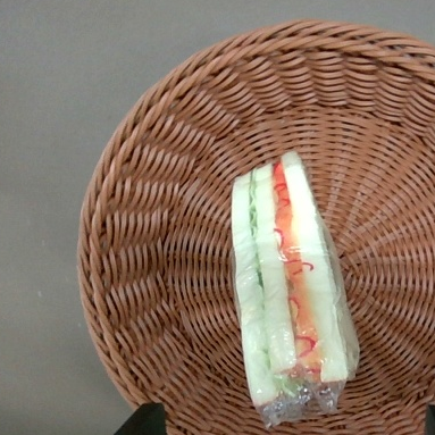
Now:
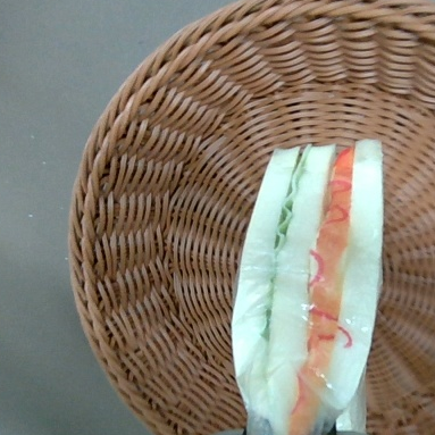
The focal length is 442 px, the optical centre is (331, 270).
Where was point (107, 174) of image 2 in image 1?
[104, 232]
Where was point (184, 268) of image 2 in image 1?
[189, 304]
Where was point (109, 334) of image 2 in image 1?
[135, 377]
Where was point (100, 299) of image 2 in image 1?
[120, 346]
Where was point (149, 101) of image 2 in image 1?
[129, 160]
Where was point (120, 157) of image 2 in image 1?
[113, 214]
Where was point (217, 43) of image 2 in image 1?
[176, 98]
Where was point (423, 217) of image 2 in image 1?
[387, 204]
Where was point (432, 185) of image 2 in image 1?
[388, 174]
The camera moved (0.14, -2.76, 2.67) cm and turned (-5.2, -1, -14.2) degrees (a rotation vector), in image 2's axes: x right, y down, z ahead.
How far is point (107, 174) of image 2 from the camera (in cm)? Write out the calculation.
In image 1: (104, 232)
Lens distortion: small
Corrected for the turn = (104, 232) rotated by (5.2, 1, 14.2) degrees = (131, 138)
Shift in y = 138 - 174 = -36 px
Pixels from centre = 138 - 270 = -132 px
Depth = (focal length * move down - pixels from centre * move ahead) / shift = (442 * (-2.76) - (-132) * 2.67) / (-36) = (-1219.92 - (-352.44)) / (-36) = -867.48 / (-36) = 24.1 cm
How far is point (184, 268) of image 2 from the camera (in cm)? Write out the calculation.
In image 1: (189, 304)
Lens distortion: small
Corrected for the turn = (189, 304) rotated by (5.2, 1, 14.2) degrees = (198, 229)
Shift in y = 229 - 268 = -39 px
Pixels from centre = 229 - 270 = -41 px
Depth = (focal length * move down - pixels from centre * move ahead) / shift = (442 * (-2.76) - (-41) * 2.67) / (-39) = (-1219.92 - (-109.47)) / (-39) = -1110.45 / (-39) = 28.5 cm
